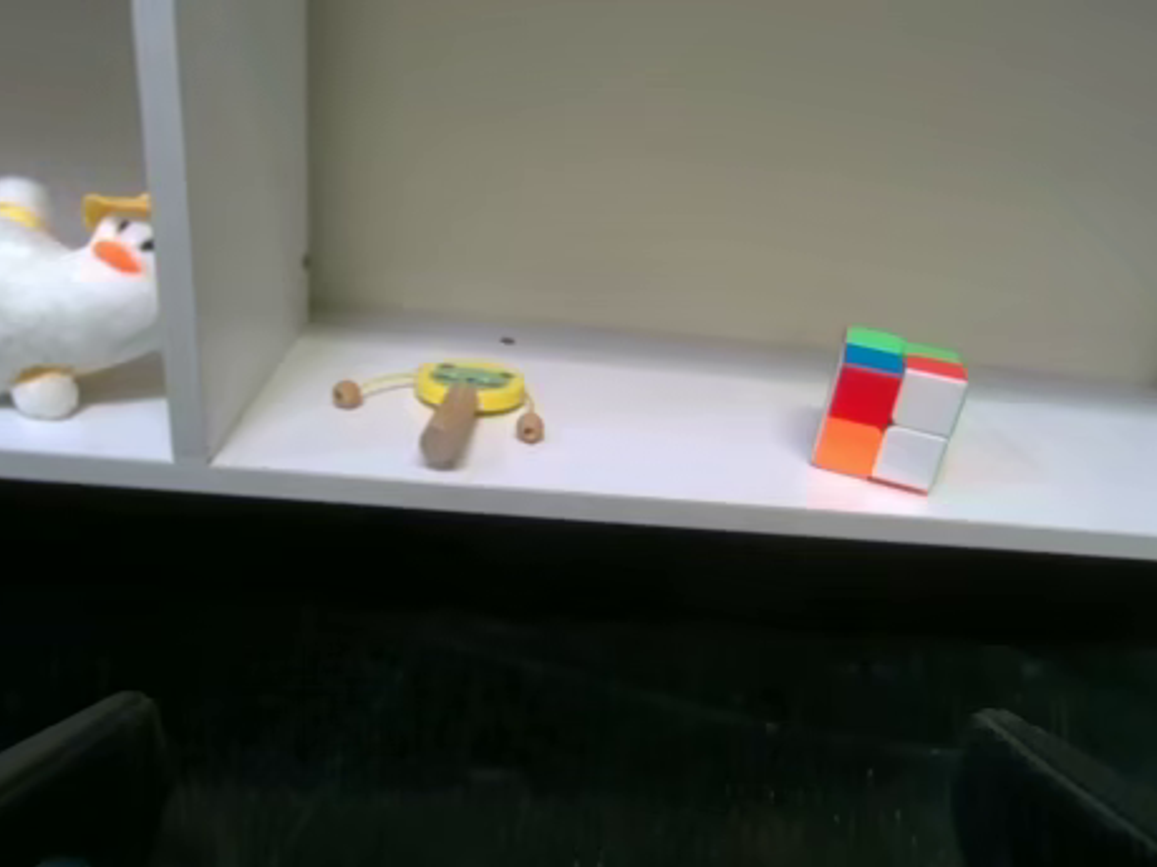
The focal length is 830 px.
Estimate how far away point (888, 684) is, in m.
0.37
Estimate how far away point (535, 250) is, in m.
0.47
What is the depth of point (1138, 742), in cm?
34.5
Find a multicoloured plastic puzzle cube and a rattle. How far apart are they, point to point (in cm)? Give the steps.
Multicoloured plastic puzzle cube: at (898, 391), depth ≈ 34.4 cm
Rattle: at (467, 389), depth ≈ 36.8 cm
Difference across the image ≈ 18.3 cm
Depth difference = 36.8 - 34.4 = 2.4 cm
Total distance = √(difference across the image² + depth difference²) = √(18.3² + 2.4²) = 18.5 cm
